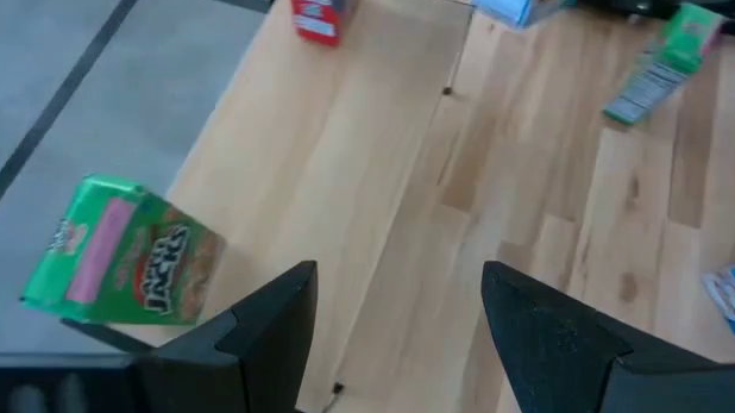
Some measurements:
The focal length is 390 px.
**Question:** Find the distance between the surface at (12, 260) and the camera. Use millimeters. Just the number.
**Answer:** 1393

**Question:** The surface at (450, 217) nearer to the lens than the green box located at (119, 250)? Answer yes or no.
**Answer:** No.

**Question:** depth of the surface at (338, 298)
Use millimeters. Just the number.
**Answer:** 304

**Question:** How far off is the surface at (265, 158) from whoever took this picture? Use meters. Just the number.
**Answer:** 0.345

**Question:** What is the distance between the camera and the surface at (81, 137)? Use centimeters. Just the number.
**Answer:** 154.1

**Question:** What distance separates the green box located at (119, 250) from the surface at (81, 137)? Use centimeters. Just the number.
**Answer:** 170.5

